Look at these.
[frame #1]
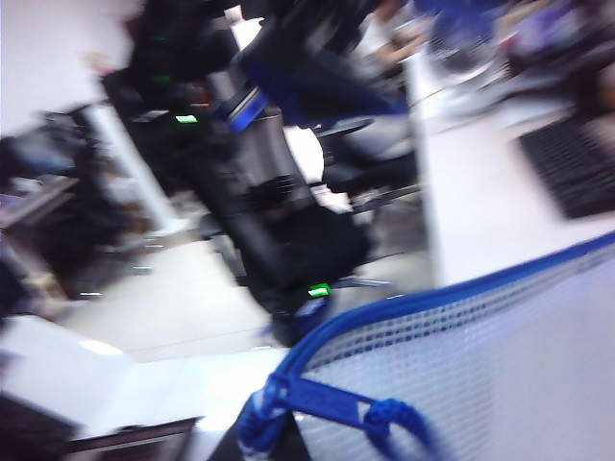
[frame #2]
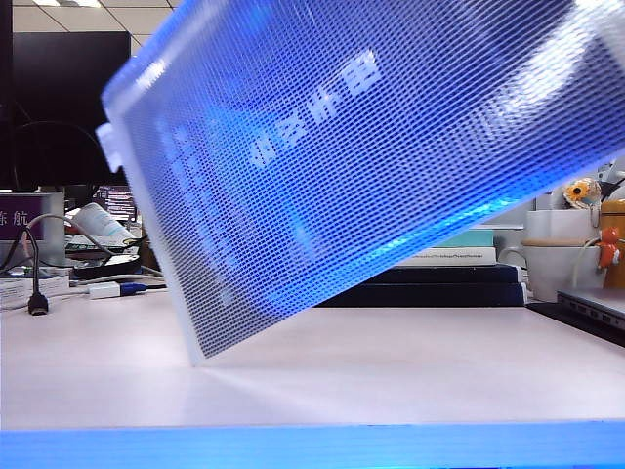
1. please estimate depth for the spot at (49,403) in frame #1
Approx. 65 centimetres
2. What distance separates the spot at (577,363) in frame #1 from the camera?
Approx. 46 centimetres
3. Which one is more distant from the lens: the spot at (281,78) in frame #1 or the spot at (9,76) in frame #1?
The spot at (9,76) in frame #1
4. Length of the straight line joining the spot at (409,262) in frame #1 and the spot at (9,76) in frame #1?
Approx. 335 centimetres
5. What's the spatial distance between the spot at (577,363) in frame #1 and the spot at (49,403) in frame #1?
Approx. 70 centimetres
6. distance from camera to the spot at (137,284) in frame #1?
Approx. 311 centimetres
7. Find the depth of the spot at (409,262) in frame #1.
Approx. 212 centimetres
